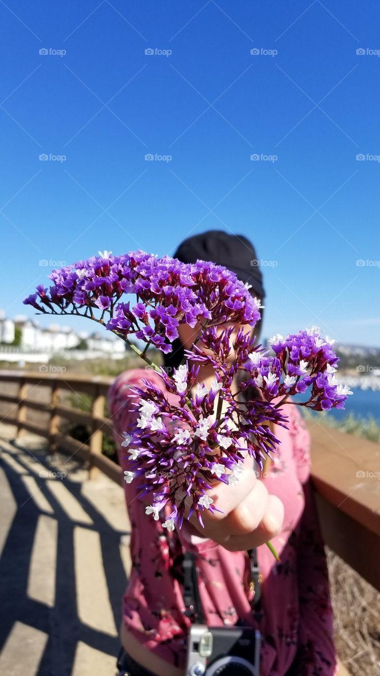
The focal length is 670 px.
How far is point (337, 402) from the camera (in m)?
0.876
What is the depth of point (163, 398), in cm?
88.4
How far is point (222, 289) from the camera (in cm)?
94.4
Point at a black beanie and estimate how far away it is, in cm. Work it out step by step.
Pixel: (224, 255)
Edges: (184, 239), (261, 274)
Span in the image = sqrt((261 - 184)**2 + (274 - 239)**2) = 85 px
Physical span ~ 22.1 cm
Distance from the camera = focal length * physical span / span in the image = 670 * 22.1 / 85 = 174.2 cm
